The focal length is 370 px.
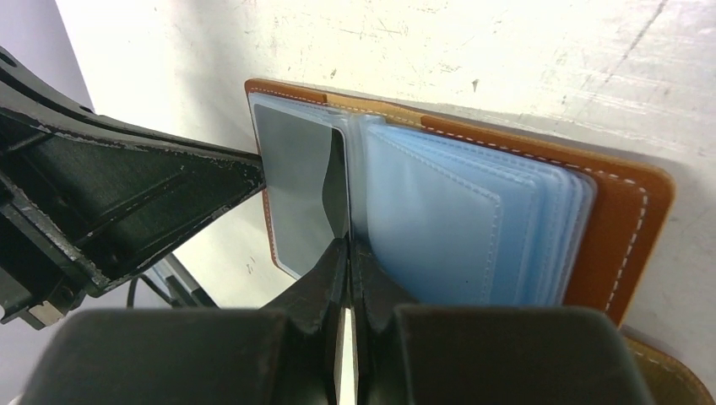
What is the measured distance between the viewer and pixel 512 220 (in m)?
0.092

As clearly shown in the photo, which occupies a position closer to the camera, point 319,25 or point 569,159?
point 569,159

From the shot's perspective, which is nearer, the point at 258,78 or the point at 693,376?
the point at 693,376

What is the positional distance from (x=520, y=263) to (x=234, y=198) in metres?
0.126

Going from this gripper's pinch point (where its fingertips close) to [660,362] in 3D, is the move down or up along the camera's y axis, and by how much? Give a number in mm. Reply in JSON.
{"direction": "down", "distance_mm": 18}

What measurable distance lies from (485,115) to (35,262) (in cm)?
16.3

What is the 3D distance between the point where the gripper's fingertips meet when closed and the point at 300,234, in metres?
0.036

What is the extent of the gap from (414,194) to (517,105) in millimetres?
39

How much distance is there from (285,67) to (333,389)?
0.409 feet

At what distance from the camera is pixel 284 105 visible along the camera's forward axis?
149mm

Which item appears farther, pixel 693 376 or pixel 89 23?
pixel 89 23

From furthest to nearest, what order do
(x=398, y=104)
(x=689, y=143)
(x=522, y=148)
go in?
(x=398, y=104) → (x=522, y=148) → (x=689, y=143)

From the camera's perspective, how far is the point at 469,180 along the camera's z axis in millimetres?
97

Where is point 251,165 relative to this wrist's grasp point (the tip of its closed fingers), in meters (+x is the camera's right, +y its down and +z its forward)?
(-0.045, -0.035, 0.021)

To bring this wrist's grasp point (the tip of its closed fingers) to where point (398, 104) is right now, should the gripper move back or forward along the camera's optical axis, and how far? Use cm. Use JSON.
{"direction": "back", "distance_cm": 3.6}

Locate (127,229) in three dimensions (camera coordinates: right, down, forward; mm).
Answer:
(-96, 12, 154)

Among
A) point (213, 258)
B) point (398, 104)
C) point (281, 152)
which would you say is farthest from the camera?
point (213, 258)

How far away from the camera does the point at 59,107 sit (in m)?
0.147

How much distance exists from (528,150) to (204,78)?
0.597 ft

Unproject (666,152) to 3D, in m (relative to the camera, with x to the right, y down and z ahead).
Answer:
(0.061, -0.010, 0.071)

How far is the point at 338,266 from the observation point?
110mm

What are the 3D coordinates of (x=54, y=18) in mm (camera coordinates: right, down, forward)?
(-361, -220, 434)

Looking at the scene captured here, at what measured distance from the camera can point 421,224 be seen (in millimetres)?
115

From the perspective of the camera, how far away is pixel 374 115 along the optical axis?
0.393 feet

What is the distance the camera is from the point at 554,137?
0.085 meters

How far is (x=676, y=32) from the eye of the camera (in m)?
0.064
